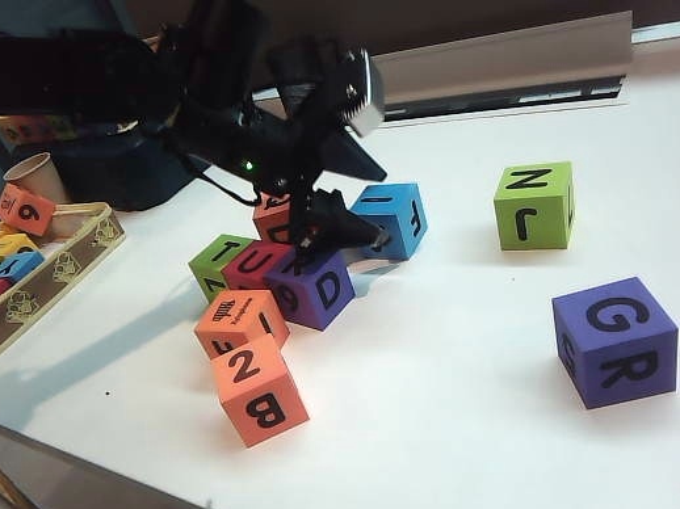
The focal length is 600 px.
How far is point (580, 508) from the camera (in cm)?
31.6
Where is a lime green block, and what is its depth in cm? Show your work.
Location: (533, 197)
Opposite edges: (533, 165), (533, 248)
Size in the image = 248 − 165 = 83 px
Actual size ≈ 6.6 cm
Depth = focal length × actual size / size in the image = 600 × 6.6 / 83 = 47.7 cm
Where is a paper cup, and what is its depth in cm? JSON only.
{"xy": [34, 173], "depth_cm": 87.0}
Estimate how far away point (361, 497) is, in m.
0.37
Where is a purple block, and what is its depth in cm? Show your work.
Location: (616, 333)
Opposite edges: (605, 285), (630, 399)
Size in the image = √((630 − 605)² + (399 − 285)²) = 117 px
Actual size ≈ 6.8 cm
Depth = focal length × actual size / size in the image = 600 × 6.8 / 117 = 34.9 cm
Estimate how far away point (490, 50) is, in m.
0.74
